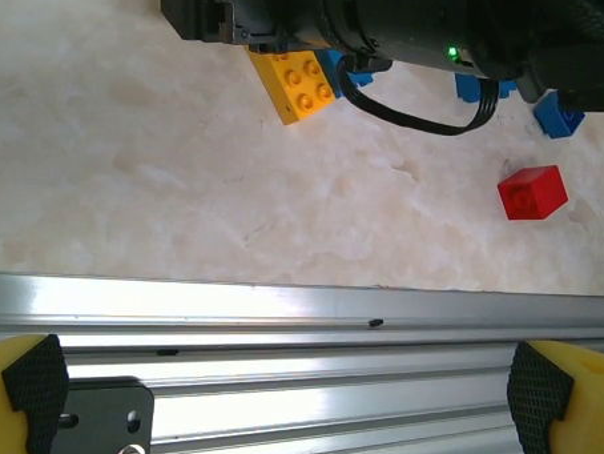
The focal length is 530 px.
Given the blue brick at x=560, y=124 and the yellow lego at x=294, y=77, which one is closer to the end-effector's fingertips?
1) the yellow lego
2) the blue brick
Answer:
1
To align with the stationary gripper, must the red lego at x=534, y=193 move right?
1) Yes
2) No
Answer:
2
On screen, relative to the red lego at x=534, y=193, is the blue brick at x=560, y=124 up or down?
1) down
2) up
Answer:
2
